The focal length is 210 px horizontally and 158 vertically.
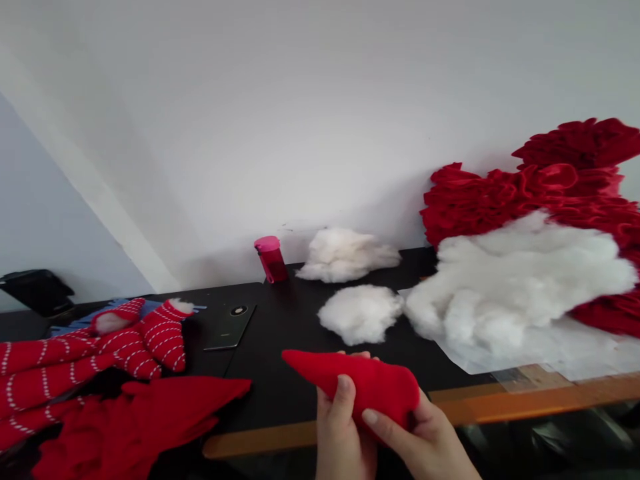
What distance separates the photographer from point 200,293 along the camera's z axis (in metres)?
0.733

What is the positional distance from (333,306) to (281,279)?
11.52 inches

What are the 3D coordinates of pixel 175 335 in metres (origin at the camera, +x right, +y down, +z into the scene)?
(-0.306, 0.270, 0.456)

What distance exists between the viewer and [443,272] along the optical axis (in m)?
0.459

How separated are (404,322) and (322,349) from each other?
0.180m

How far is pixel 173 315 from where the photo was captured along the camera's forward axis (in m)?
0.507

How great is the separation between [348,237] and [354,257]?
0.262 feet

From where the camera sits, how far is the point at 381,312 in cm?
41.3

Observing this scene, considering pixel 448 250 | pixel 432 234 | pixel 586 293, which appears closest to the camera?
pixel 586 293

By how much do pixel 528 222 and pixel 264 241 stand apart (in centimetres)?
61.8

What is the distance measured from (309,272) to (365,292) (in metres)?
0.204

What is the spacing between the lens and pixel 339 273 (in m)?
0.599

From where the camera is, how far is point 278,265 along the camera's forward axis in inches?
26.87

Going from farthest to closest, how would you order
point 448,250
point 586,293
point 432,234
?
1. point 432,234
2. point 448,250
3. point 586,293

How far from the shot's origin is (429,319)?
39.2cm

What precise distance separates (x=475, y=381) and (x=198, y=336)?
0.553 meters

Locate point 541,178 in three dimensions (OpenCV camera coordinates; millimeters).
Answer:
(470, -174, 429)

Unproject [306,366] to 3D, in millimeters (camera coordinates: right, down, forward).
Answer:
(-15, 190, 236)

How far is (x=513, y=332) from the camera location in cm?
35.0

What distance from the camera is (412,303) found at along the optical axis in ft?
1.405

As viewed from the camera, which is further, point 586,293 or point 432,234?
point 432,234

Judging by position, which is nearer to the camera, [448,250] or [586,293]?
[586,293]
